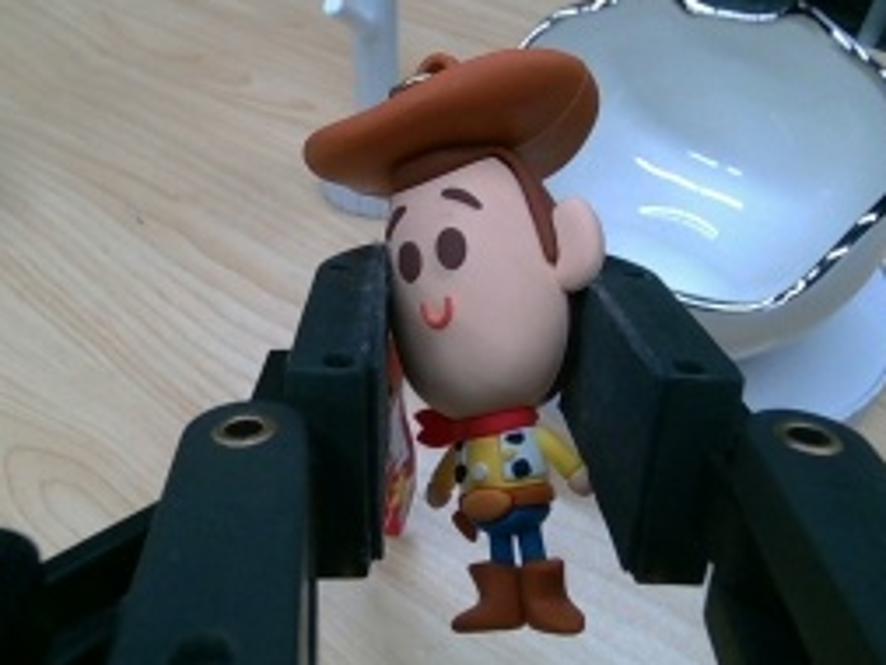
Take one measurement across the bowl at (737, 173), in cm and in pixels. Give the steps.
Real span ≈ 12.8 cm
Edges: (576, 8), (873, 269)
Span in the image = √((873 − 576)² + (269 − 8)²) = 395 px
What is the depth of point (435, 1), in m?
0.491
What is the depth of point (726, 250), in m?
0.288
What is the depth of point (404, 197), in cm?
10.1
